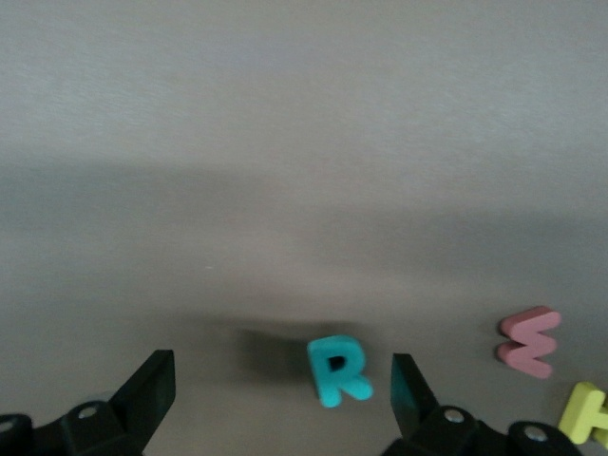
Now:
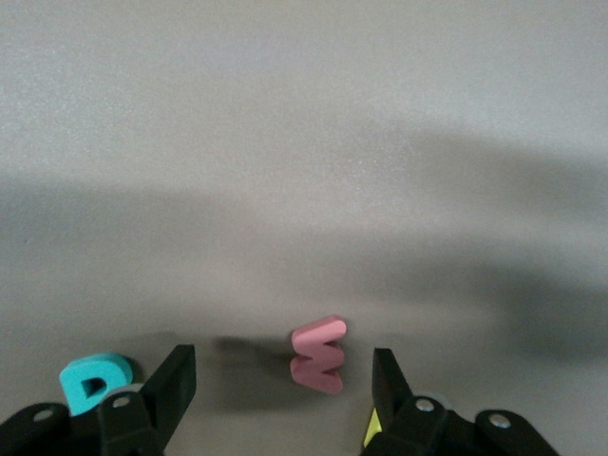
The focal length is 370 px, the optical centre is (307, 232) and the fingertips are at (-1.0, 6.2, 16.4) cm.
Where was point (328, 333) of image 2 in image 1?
[542, 323]
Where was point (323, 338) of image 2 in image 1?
[537, 327]
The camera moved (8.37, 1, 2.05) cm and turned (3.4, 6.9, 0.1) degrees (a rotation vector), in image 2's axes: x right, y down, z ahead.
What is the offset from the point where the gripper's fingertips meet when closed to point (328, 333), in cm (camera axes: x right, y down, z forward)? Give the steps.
Match in image 1: (542, 323)
Lens distortion: small
Without the rotation = (542, 323) rotated by (-3.4, -6.9, -0.1) degrees = (487, 340)
Parallax in x = 487 - 328 = 159 px
Pixels from centre = 487 - 307 = 180 px
Depth = (focal length * move right - pixels from centre * move ahead) / parallax = (370 * 8.37 - 180 * 2.05) / 159 = (3096.9 - 369) / 159 = 2727.9 / 159 = 17.2 cm
Right of the camera = (x - centre x) * depth / focal length = (328 - 307) * 17.2 / 370 = 1.0 cm
Down from the camera = (y - centre y) * depth / focal length = (333 - 232) * 17.2 / 370 = 4.7 cm
From the fingertips = (right, down, depth) - fingertips = (1.0, 4.7, 17.2) - (-1.0, 6.2, 16.4) = (2.0, -1.5, 0.8) cm
Would closing now pinch that exact spot? maybe
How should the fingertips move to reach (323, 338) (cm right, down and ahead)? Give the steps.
Match in image 1: (537, 327)
Lens distortion: small
Without the rotation = (537, 327) rotated by (-3.4, -6.9, -0.1) degrees = (483, 344)
Parallax in x = 483 - 323 = 160 px
Pixels from centre = 483 - 307 = 176 px
Depth = (focal length * move right - pixels from centre * move ahead) / parallax = (370 * 8.37 - 176 * 2.05) / 160 = (3096.9 - 360.8) / 160 = 2736.1 / 160 = 17.1 cm
Right of the camera = (x - centre x) * depth / focal length = (323 - 307) * 17.1 / 370 = 0.7 cm
Down from the camera = (y - centre y) * depth / focal length = (338 - 232) * 17.1 / 370 = 4.9 cm
From the fingertips = (right, down, depth) - fingertips = (0.7, 4.9, 17.1) - (-1.0, 6.2, 16.4) = (1.7, -1.3, 0.7) cm
Would closing now pinch that exact spot? maybe
